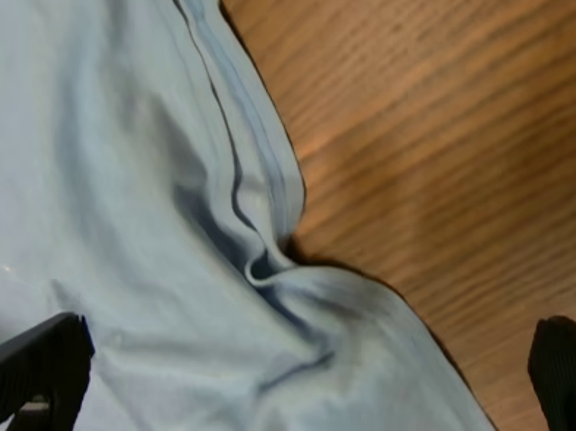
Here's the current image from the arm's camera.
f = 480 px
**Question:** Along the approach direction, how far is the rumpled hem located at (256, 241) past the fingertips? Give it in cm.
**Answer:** 11.1 centimetres

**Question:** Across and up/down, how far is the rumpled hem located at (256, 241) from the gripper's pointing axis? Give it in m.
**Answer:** Left: 0.025 metres / down: 0.050 metres

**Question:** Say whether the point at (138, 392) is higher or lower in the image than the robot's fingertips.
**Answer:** Lower

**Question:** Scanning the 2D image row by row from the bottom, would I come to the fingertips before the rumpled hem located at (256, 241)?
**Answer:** Yes

